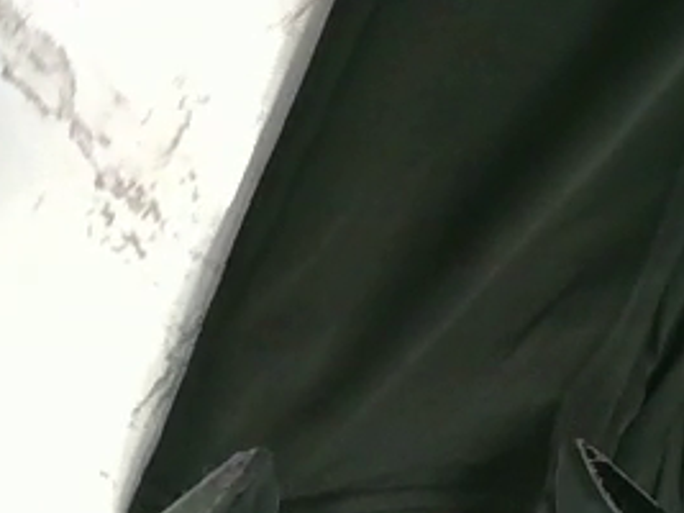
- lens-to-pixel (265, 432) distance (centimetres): 23.4
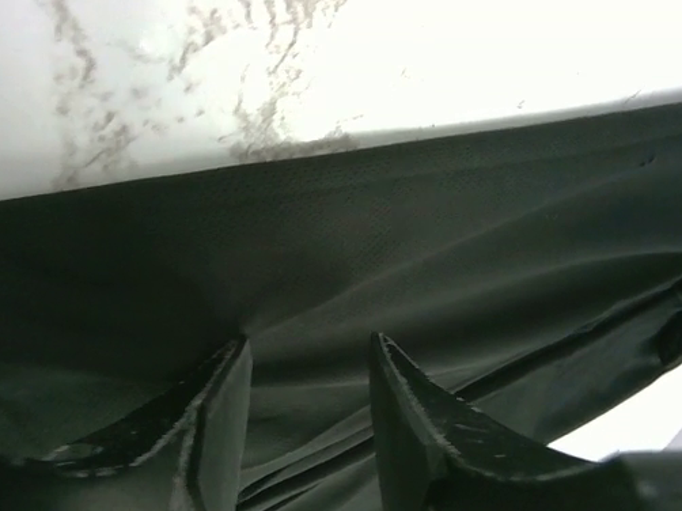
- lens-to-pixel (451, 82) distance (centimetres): 14.4
